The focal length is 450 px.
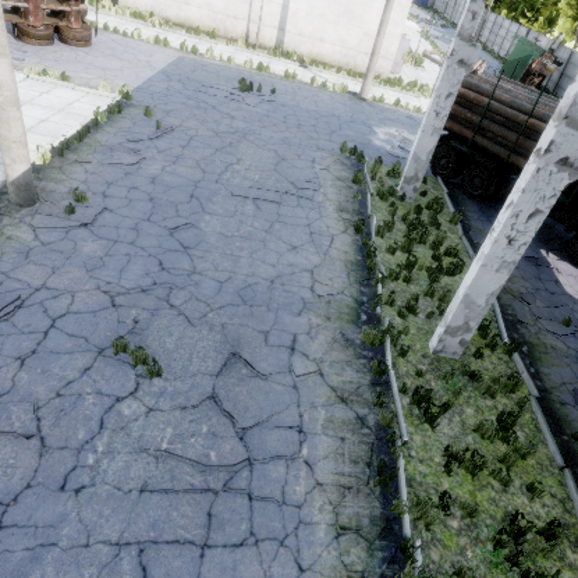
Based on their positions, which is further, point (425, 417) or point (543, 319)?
point (543, 319)

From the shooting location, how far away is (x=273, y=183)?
536 inches

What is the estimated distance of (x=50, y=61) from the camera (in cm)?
1772

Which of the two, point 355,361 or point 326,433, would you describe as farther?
point 355,361

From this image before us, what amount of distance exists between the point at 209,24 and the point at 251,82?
10.0 m

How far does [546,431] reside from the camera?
784cm

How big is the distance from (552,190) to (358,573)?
615 centimetres

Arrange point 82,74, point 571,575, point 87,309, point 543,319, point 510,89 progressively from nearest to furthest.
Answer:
point 571,575, point 87,309, point 543,319, point 510,89, point 82,74

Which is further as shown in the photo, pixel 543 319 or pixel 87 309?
pixel 543 319

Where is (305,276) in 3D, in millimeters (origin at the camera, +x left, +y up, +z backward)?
(-423, 298, -10285)

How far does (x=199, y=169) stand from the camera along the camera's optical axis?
13.4m

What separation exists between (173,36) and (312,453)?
82.4 feet

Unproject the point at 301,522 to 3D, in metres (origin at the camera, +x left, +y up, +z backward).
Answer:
(-0.19, -3.14, -6.05)

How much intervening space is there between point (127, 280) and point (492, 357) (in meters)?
7.74

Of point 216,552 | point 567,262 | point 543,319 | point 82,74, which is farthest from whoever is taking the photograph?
point 82,74

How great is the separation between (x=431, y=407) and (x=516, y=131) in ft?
34.4

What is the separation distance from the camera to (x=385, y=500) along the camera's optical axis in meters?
6.47

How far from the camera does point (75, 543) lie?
5.47 metres

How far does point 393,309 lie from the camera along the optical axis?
32.6 ft

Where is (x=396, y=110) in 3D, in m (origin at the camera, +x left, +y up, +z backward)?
(-5.70, 9.38, -22.87)

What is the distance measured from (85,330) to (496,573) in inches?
288

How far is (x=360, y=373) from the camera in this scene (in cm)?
828

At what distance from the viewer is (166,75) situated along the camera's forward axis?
19.3 metres
